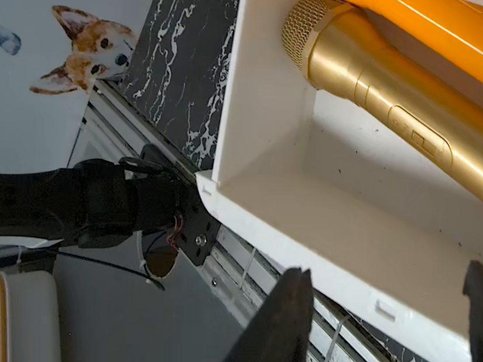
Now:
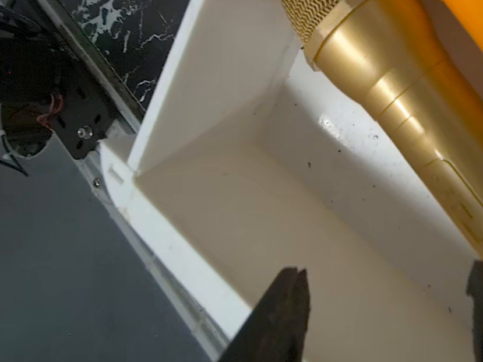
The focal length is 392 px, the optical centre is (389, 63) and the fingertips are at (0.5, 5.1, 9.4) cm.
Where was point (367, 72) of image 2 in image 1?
[340, 72]
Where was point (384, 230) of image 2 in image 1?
[396, 198]
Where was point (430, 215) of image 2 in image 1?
[426, 174]
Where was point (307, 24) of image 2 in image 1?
[297, 54]
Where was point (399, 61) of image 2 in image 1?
[355, 55]
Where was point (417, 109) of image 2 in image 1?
[370, 79]
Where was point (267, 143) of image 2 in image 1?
[309, 165]
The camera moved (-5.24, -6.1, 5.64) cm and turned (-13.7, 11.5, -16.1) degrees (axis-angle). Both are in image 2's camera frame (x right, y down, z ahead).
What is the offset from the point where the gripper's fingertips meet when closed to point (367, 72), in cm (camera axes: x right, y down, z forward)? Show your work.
In image 1: (340, 72)
Lens distortion: small
Without the rotation = (340, 72) rotated by (13.7, -11.5, 16.1) degrees = (268, -51)
Disparity in y = -51 - 72 = -123 px
Pixels from centre = -51 - 63 = -114 px
Depth = (focal length · move down - pixels from centre · move ahead) / disparity = (392 · (-6.1) - (-114) · 5.64) / (-123) = (-2391.2 - (-642.96)) / (-123) = -1748.24 / (-123) = 14.2 cm
Right of the camera = (x - centre x) · depth / focal length = (367 - 389) · 14.2 / 392 = -0.8 cm
Down from the camera = (y - centre y) · depth / focal length = (72 - 63) · 14.2 / 392 = 0.3 cm
From the fingertips = (right, down, depth) - fingertips = (-0.8, 0.3, 14.2) - (0.5, 5.1, 9.4) = (-1.3, -4.8, 4.8) cm
Between the fingers? no
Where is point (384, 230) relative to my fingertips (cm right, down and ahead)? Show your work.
In image 1: (396, 198)
Lens distortion: small
Without the rotation = (396, 198) rotated by (13.7, -11.5, 16.1) degrees = (295, 88)
Disparity in y = 88 - 230 = -142 px
Pixels from centre = 88 - 63 = 25 px
Depth = (focal length · move down - pixels from centre · move ahead) / disparity = (392 · (-6.1) - 25 · 5.64) / (-142) = (-2391.2 - 141) / (-142) = -2532.2 / (-142) = 17.8 cm
Right of the camera ≈ -0.2 cm
Down from the camera ≈ 7.0 cm
From the fingertips = (right, down, depth) - fingertips = (-0.2, 7.0, 17.8) - (0.5, 5.1, 9.4) = (-0.7, 1.9, 8.4) cm
Between the fingers? no
